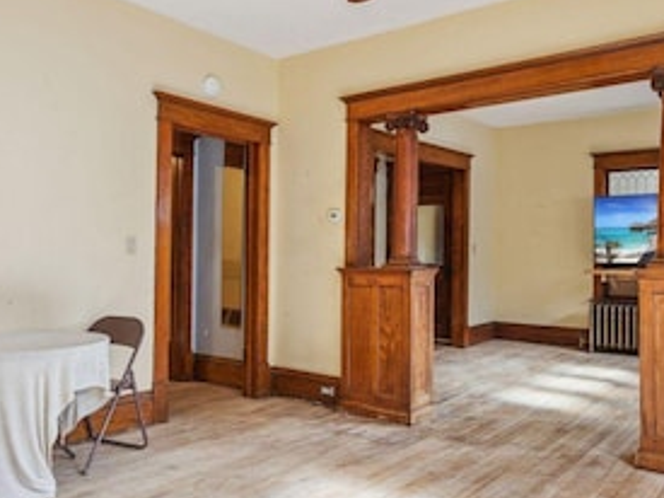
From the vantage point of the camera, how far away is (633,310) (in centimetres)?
720

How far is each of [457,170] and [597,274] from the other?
2150 mm

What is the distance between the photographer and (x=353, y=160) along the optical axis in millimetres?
5087

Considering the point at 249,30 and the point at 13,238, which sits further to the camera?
the point at 249,30

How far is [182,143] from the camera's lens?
6.01 metres

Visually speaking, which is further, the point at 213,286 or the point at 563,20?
the point at 213,286

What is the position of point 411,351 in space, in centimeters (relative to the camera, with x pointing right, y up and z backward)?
(60, -75, -456)

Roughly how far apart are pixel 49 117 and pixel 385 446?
2.90m

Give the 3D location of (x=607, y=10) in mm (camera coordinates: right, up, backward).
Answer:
(1681, 1437, -3740)

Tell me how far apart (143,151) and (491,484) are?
3142mm

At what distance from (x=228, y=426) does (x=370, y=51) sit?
3.01 meters

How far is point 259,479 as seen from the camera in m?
3.39

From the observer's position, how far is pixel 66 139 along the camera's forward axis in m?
4.15

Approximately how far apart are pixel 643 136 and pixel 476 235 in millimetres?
2357

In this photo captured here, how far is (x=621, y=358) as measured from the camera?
7058mm

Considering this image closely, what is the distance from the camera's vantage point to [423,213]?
8779 mm

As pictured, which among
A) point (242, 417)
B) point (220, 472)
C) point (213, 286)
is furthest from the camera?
point (213, 286)

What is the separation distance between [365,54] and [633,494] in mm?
3614

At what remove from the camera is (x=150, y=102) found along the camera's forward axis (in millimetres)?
4603

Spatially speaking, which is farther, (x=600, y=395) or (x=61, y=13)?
(x=600, y=395)

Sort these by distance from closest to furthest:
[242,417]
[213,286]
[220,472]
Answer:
[220,472]
[242,417]
[213,286]

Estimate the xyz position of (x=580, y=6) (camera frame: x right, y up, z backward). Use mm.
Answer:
(1561, 1505, -3854)

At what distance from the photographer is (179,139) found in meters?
5.95
